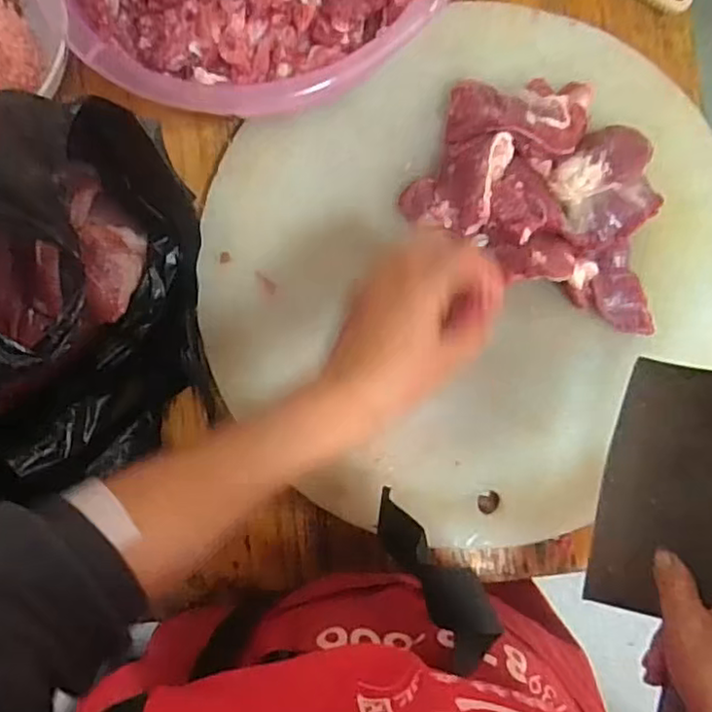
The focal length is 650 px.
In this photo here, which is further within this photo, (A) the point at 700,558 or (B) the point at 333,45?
(B) the point at 333,45

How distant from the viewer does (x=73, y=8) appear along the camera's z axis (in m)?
0.444

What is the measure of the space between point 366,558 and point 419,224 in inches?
10.30

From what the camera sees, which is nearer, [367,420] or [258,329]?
[367,420]

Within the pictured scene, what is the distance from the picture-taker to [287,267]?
0.521 metres

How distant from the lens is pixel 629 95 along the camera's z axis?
1.749 ft

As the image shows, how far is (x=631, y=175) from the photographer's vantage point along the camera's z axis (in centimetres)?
50.2

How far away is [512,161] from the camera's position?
506mm

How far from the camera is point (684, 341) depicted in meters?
0.538

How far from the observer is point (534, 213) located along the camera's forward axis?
492mm

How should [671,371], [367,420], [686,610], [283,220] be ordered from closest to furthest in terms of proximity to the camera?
1. [367,420]
2. [686,610]
3. [671,371]
4. [283,220]

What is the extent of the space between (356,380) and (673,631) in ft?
0.760

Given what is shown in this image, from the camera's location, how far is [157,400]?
51.6 centimetres

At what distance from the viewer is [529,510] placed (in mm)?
512

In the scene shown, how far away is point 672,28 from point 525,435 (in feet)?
1.119

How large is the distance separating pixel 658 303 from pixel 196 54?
39.5cm

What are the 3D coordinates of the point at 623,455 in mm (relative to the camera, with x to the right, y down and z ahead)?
(189, 72, 486)

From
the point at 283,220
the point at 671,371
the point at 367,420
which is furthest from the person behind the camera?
the point at 283,220

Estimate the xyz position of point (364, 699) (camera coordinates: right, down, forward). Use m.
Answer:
(0.003, 0.118, 0.220)

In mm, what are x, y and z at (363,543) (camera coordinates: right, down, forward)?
(5, 148, 510)

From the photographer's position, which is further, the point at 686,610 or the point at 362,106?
the point at 362,106

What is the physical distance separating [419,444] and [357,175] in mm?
218

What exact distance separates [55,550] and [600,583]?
36.6 cm
